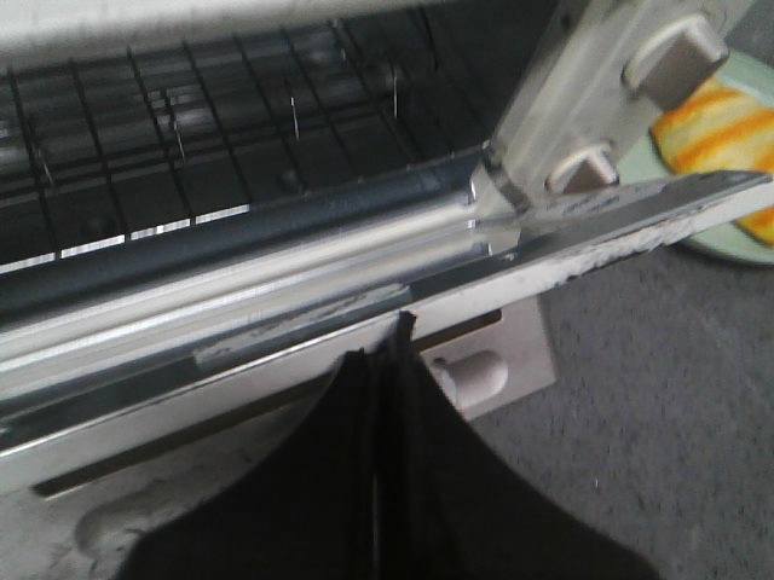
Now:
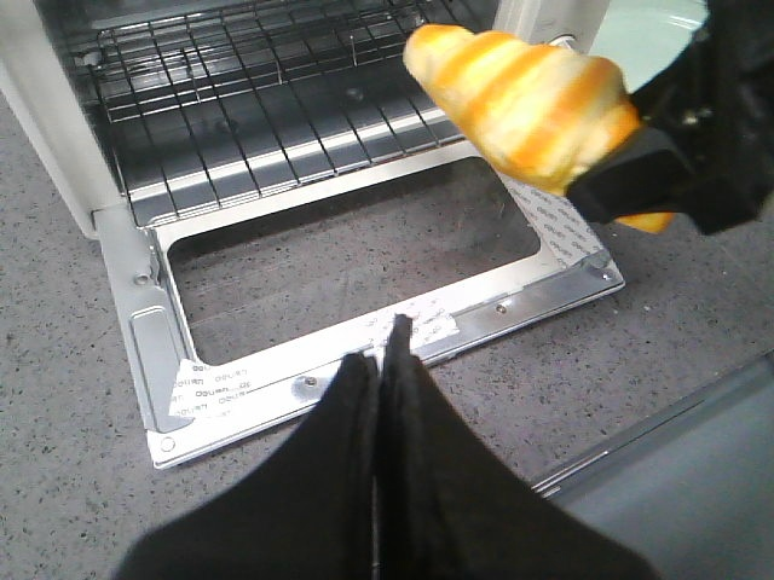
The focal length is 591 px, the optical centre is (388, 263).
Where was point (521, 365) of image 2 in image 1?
out of view
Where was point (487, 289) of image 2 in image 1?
hidden
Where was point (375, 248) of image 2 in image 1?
hidden
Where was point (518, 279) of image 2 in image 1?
hidden
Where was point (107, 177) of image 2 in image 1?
out of view
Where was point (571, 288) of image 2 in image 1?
hidden
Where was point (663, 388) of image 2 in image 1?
out of view
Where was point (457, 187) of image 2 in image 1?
hidden
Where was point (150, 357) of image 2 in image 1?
out of view
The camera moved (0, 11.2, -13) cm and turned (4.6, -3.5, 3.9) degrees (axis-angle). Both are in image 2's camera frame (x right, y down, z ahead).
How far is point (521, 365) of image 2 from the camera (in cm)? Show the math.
Same point in image 1: out of view, so can't triangulate
Estimated depth ≈ 36.9 cm
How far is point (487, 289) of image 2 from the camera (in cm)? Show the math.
Same point in image 1: hidden, so can't triangulate
Estimated depth ≈ 35.6 cm
